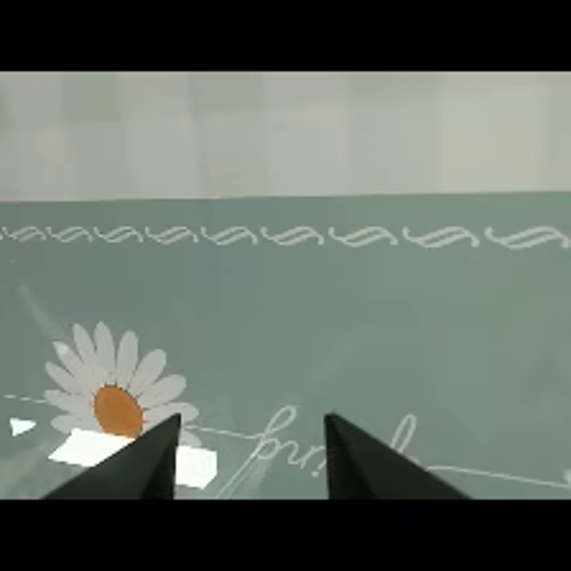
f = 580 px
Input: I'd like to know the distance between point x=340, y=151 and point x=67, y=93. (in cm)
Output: 16.3cm.
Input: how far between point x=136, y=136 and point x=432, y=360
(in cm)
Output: 19.9cm.
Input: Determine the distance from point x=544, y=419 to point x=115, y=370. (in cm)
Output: 25.2cm.
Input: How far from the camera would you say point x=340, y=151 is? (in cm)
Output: 27.9cm.
